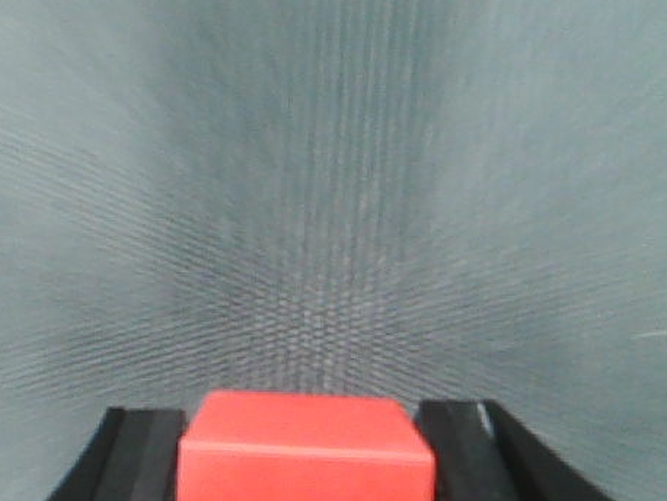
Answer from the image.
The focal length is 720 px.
[INFO] range to the point at 551,370 (m): 0.164
[INFO] range to the point at 217,411 (m): 0.105
[INFO] distance camera to the point at 580,321 (m): 0.164
[INFO] distance between the point at 96,444 and the point at 217,411 (m): 0.017
[INFO] the point at 50,227 camera distance (m): 0.159
